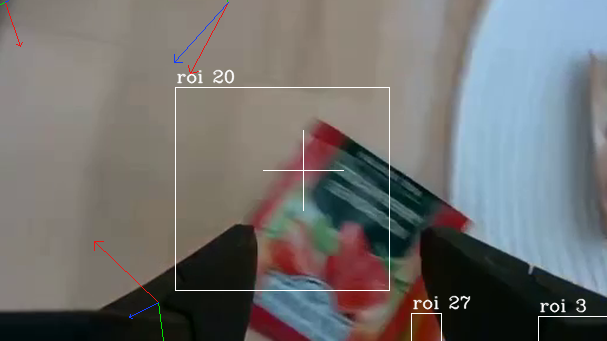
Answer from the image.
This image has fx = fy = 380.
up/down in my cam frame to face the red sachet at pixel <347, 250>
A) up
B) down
B
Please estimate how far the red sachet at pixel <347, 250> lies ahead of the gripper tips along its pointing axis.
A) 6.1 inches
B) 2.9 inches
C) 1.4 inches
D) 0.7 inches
D
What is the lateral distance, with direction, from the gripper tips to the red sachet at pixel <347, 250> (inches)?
right 0.2 inches
